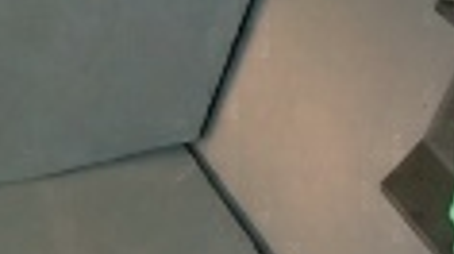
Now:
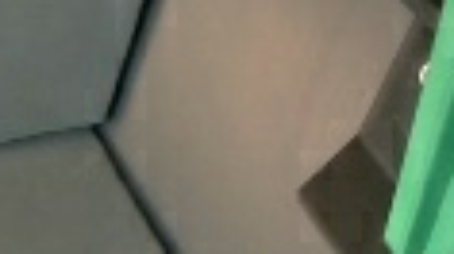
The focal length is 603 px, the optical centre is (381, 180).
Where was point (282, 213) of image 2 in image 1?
[358, 205]
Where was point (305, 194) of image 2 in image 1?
[386, 186]
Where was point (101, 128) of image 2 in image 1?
[194, 146]
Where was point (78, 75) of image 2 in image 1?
[179, 101]
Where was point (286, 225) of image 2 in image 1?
[361, 214]
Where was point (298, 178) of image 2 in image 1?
[377, 175]
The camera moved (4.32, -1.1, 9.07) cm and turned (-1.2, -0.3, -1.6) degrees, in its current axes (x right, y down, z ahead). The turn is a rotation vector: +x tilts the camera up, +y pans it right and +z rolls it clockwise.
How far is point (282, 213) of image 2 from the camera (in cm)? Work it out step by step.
In image 1: (358, 205)
Lens distortion: small, but non-square pixels can throw off triangulation
Depth: about 35.5 cm
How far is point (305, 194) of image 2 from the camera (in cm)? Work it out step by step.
In image 1: (386, 186)
Lens distortion: small
With the camera's turn undone = (386, 186) rotated by (1.2, 0.3, 1.6) degrees = (389, 174)
Shift in x = 389 - 305 = 84 px
Pixels from centre = 389 - 381 = 8 px
Depth = (focal length * move right - pixels from centre * move ahead) / shift = (603 * 4.32 - 8 * 9.07) / 84 = (2604.96 - 72.56) / 84 = 2532.4 / 84 = 30.1 cm
